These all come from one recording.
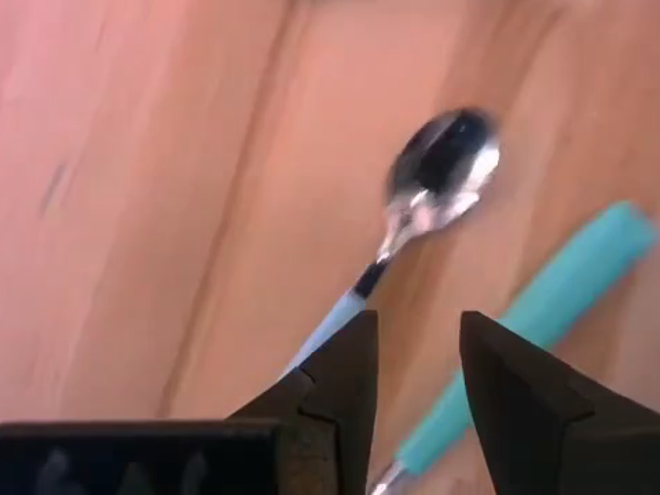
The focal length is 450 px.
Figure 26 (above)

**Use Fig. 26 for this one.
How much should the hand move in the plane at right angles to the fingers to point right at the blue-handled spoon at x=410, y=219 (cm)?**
Translate 0.0 centimeters left and 1.5 centimeters up.

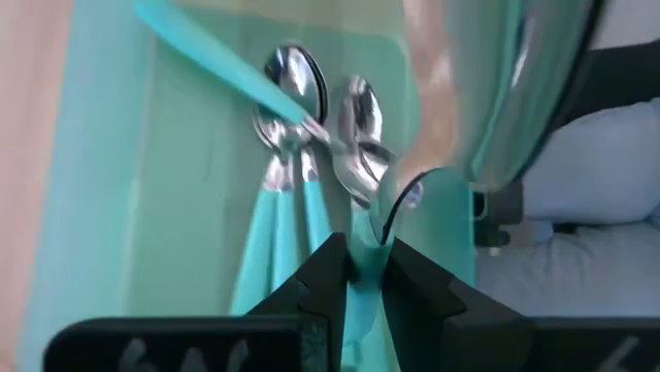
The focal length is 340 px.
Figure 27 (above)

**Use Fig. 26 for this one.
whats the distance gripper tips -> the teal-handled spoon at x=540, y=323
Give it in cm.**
About 5.7 centimeters from the teal-handled spoon at x=540, y=323.

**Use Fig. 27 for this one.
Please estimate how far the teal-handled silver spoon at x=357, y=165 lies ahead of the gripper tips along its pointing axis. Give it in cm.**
About 9.1 centimeters, forward only.

